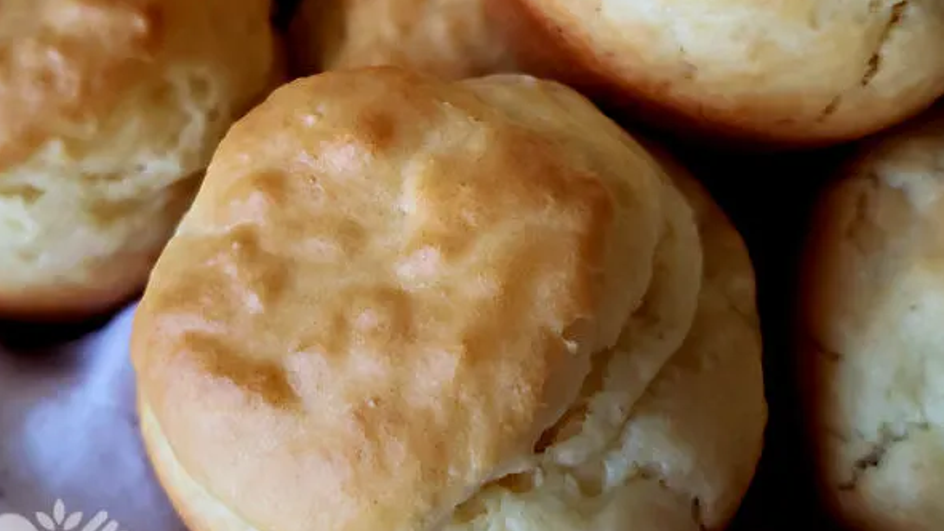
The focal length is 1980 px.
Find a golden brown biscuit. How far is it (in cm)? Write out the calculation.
Location: (450, 370)
Opposite edges: (162, 264), (748, 480)
Size in pixels = √((748 - 162)² + (480 - 264)²) = 625 px
Physical size ≈ 6.5 cm
Depth = focal length · physical size / size in pixels = 1980 · 6.5 / 625 = 20.6 cm
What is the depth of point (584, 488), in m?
0.207
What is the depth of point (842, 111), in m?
0.222
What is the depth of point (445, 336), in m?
0.198
